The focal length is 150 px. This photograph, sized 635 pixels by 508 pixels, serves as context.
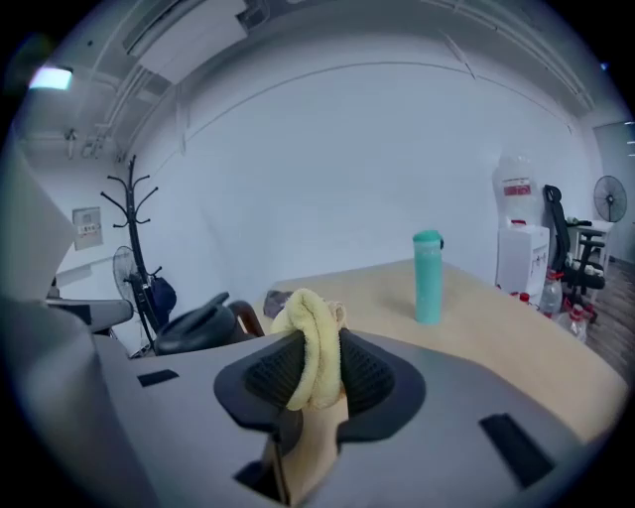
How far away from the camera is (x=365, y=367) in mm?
70

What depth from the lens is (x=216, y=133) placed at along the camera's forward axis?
896mm

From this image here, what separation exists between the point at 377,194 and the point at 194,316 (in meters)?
0.924

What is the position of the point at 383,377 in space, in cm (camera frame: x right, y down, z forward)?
(2.9, 5.7, 5.6)

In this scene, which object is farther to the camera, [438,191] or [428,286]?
[438,191]

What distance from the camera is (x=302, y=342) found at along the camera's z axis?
3.68 inches

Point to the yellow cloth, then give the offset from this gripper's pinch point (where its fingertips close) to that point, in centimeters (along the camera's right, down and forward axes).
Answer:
(310, 348), offset (-0.1, 1.1, -1.3)

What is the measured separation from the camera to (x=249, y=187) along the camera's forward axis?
940 mm

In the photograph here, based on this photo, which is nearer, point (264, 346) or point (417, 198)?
point (264, 346)

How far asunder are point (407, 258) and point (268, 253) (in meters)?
0.907

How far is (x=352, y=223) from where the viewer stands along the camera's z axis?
2.861ft

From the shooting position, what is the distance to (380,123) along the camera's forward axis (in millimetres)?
713

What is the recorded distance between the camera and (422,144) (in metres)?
0.692

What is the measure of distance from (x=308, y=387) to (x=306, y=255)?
2.916ft

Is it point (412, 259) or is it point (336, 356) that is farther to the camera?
point (412, 259)

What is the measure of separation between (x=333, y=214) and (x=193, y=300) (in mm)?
1661

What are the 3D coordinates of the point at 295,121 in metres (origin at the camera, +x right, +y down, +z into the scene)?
(-0.172, -0.886, 0.798)

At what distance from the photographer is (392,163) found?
75.6cm
